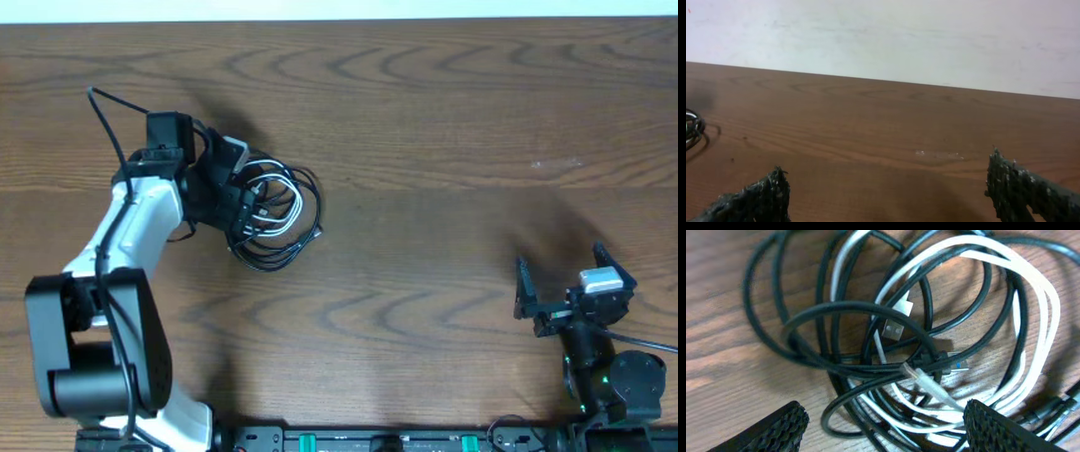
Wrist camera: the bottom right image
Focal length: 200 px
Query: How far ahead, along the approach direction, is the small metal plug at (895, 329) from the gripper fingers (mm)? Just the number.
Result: 50
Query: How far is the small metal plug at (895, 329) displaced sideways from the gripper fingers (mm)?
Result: 8 right
